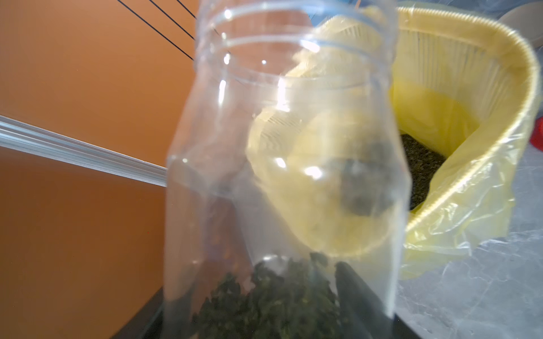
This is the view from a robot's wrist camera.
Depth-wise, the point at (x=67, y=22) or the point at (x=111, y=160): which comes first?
The point at (x=67, y=22), it seems.
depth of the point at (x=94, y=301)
About 32.3 centimeters.
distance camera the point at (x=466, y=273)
The point at (x=466, y=273) sits about 31.6 centimeters away.
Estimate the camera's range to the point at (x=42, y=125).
About 43.0 centimeters.
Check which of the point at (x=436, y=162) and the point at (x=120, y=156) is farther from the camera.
The point at (x=120, y=156) is the farther one.
